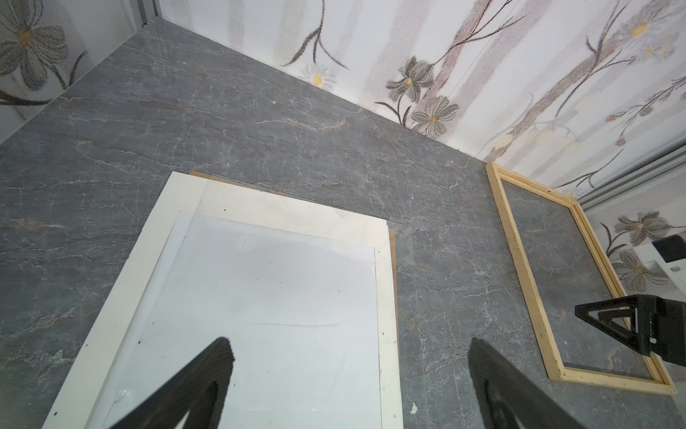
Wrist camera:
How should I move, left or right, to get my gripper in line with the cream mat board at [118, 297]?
left
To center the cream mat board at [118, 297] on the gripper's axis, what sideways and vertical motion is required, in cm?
21.7 centimetres to the left, then 8.0 centimetres down
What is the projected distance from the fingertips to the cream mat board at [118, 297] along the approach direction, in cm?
10.8 centimetres
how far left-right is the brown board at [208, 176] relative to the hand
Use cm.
18.4 centimetres to the left
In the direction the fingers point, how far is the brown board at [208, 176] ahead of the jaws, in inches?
9.5 inches
